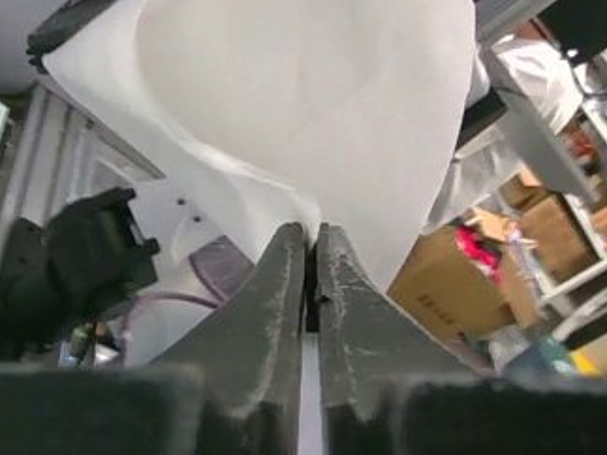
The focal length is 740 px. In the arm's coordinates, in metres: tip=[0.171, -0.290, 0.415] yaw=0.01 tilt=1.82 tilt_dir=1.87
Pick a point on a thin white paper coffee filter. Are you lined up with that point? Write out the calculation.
Thin white paper coffee filter: pixel (220, 40)
Going straight down, the gripper lands: below the image
Error right in the image: about -0.035 m
Error up in the image: about 0.041 m
Image right, in the arm's axes = (cos(yaw), sin(yaw)) = (cos(0.01), sin(0.01)) = (1.000, 0.010)
Image up, in the arm's axes = (-sin(yaw), cos(yaw)) = (-0.010, 1.000)
Move = error right * image right + error up * image up = -0.035 * (1.000, 0.010) + 0.041 * (-0.010, 1.000) = (-0.035, 0.041) m
New position = tip + move = (0.171, -0.290) + (-0.035, 0.041) = (0.136, -0.249) m
Distance to move = sqrt((-0.035)^2 + 0.041^2) = 0.054 m
Lined up (within 0.02 m)? 0.054 >= 0.02, so no
